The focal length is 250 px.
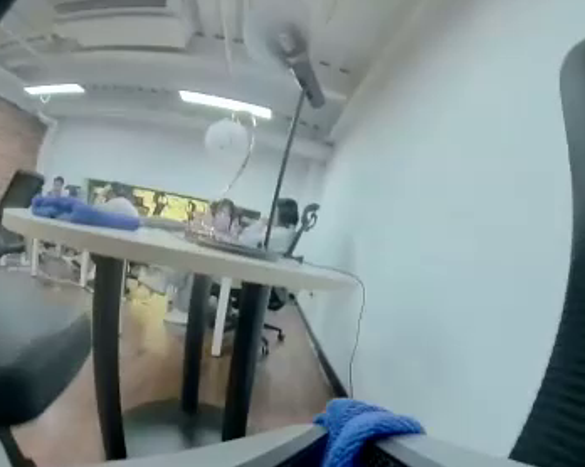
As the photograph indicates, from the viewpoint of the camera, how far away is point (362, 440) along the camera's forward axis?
0.068 meters

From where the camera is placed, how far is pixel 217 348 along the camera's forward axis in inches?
64.45

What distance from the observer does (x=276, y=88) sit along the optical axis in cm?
329.9

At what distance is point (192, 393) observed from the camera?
97.2 cm

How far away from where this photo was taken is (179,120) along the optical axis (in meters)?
3.748

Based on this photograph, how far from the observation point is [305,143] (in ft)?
12.308

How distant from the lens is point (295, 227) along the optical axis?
1.961 m
